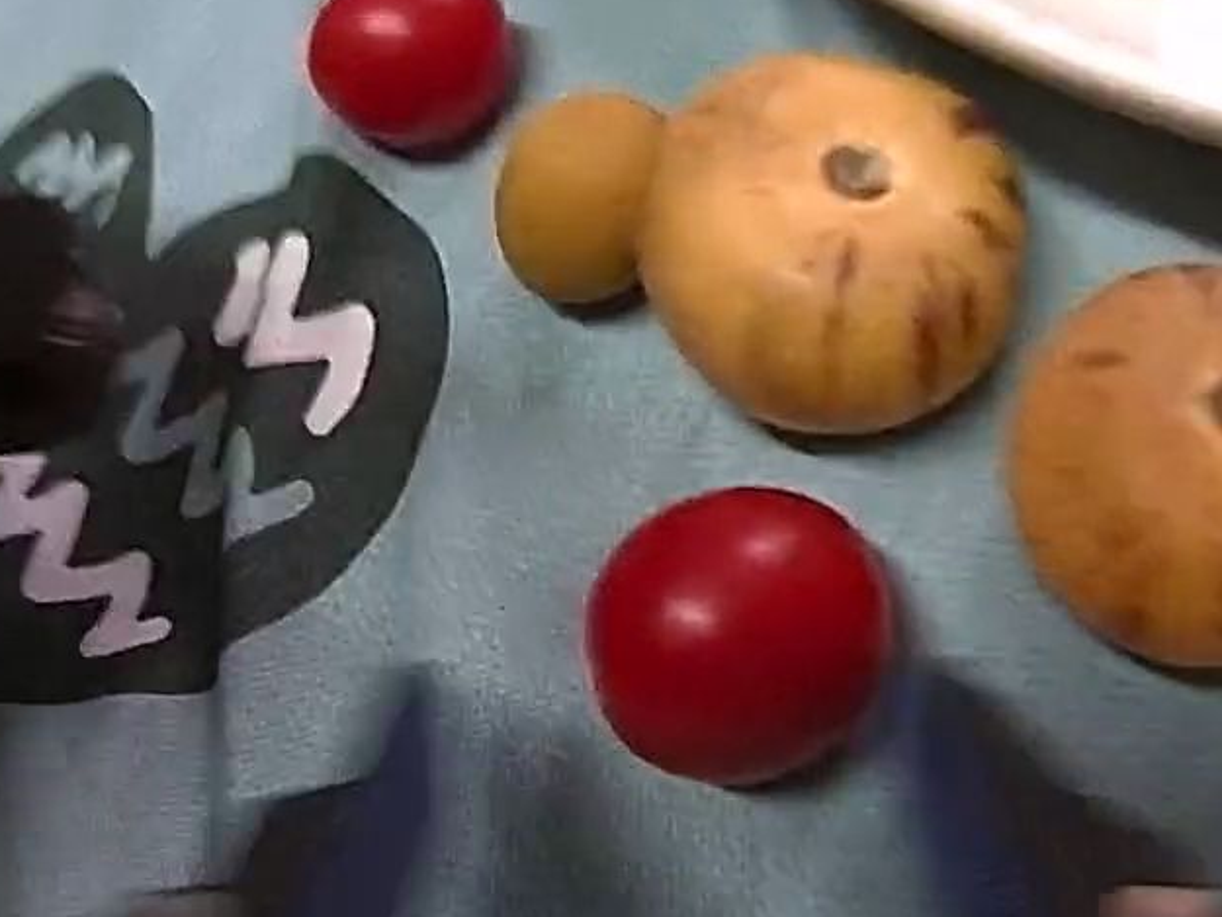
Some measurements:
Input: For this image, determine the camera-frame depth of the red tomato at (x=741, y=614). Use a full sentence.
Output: From where the picture was taken, the red tomato at (x=741, y=614) is about 0.115 meters away.
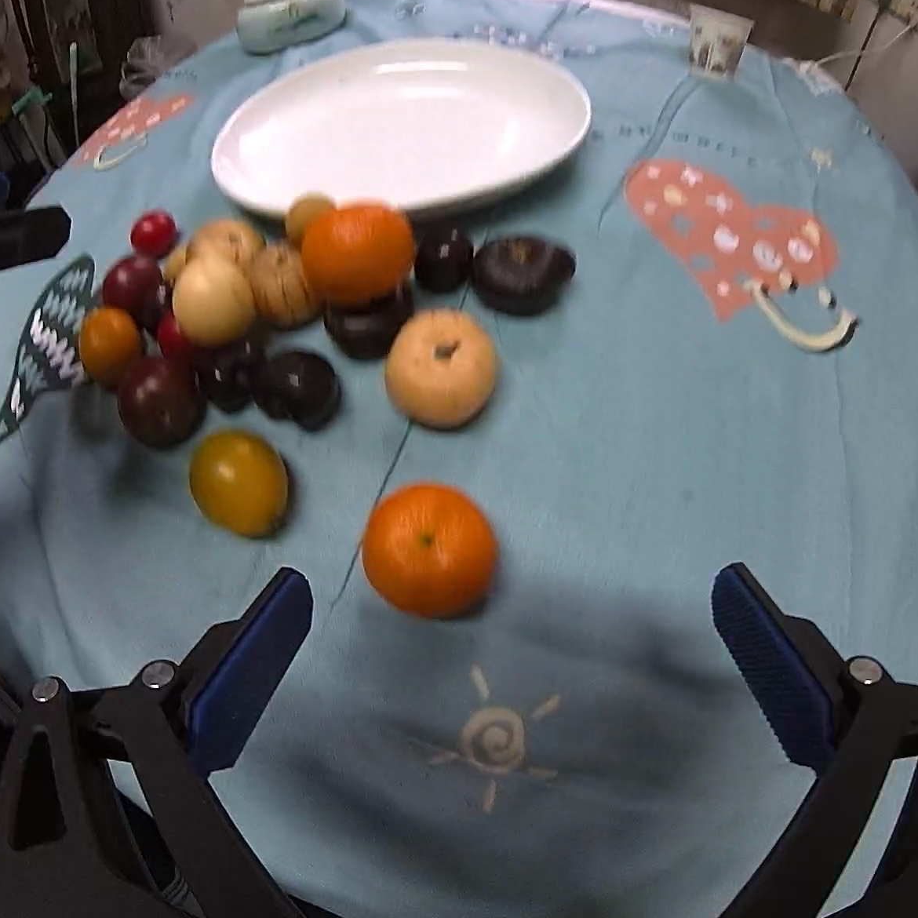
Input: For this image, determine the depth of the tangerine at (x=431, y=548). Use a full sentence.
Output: From where the picture was taken, the tangerine at (x=431, y=548) is about 0.137 meters away.
